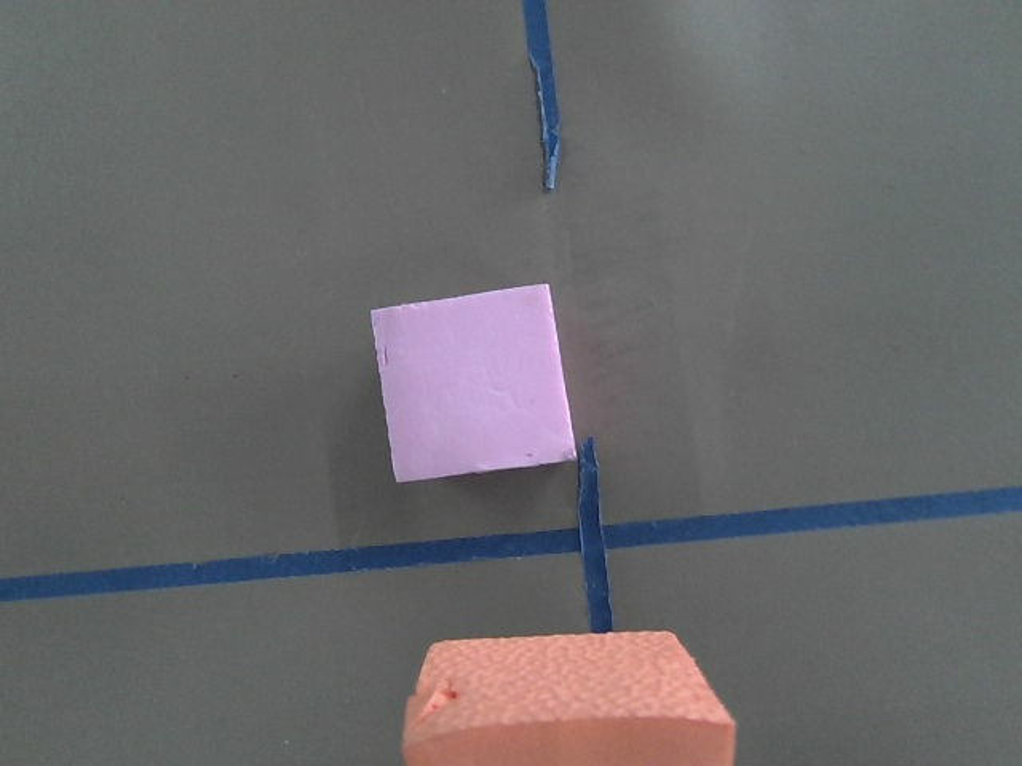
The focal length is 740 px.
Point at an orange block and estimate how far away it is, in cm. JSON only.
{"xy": [594, 698], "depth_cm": 12.8}
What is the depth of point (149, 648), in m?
0.313
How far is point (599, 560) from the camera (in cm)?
30.7
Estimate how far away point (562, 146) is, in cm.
31.6
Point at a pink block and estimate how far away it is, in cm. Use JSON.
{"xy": [470, 363], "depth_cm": 25.3}
